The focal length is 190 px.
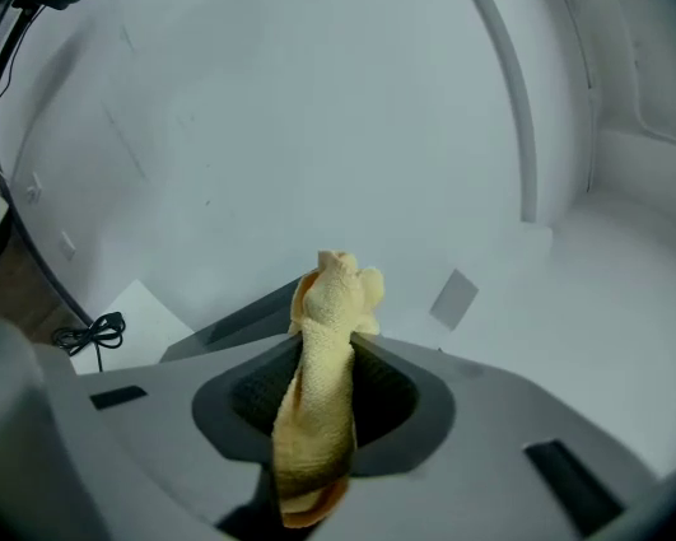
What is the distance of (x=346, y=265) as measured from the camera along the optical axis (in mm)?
114

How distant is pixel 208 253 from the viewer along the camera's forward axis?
19.45 inches

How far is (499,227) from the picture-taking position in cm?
74.7

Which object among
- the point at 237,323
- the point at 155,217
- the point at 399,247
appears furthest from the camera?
the point at 399,247

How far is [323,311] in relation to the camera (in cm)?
10.4

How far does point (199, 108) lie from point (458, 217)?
897mm

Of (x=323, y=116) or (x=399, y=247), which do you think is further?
(x=399, y=247)

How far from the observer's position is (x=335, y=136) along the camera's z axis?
1.381 feet

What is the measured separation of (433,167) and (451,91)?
26.1 centimetres

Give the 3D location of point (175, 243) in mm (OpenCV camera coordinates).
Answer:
(-475, -64, 450)

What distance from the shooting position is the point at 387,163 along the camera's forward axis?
490 millimetres

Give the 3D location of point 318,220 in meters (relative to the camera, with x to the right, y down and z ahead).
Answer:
(-0.054, -0.142, 0.535)

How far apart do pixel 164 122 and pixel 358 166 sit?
532 millimetres

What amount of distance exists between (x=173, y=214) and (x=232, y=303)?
336mm

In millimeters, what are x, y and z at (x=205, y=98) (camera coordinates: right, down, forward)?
(-317, -401, 287)

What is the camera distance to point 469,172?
56.4 cm

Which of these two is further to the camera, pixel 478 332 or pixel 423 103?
pixel 478 332

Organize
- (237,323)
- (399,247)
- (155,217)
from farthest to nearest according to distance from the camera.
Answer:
(399,247) → (155,217) → (237,323)

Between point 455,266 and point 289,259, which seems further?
point 455,266

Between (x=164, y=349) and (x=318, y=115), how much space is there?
2.330 ft

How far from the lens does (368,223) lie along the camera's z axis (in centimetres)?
57.9

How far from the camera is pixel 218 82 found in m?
0.27

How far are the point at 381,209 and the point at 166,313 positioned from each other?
2.295ft
